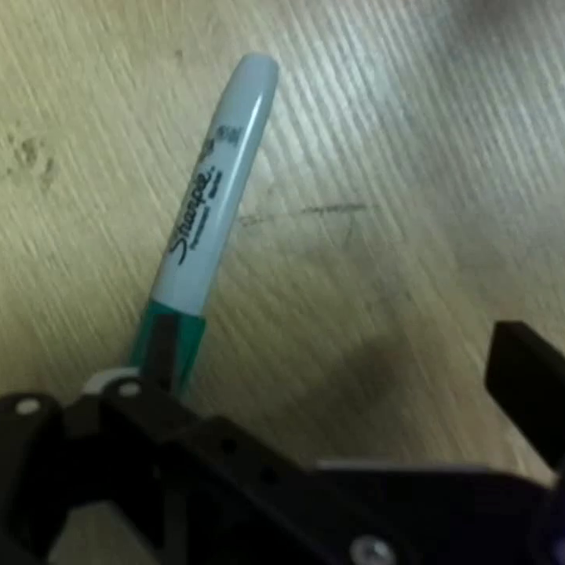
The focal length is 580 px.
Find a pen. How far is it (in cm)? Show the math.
Location: (202, 226)
Edge pixels: (180, 211), (230, 227)
Size in pixels = sqrt((230 - 180)**2 + (227 - 211)**2) = 52 px
Real size ~ 1.8 cm
Distance from the camera = focal length * real size / size in pixels = 580 * 1.8 / 52 = 20.1 cm
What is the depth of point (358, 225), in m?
0.197
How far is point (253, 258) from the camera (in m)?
0.200
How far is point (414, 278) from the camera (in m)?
0.198
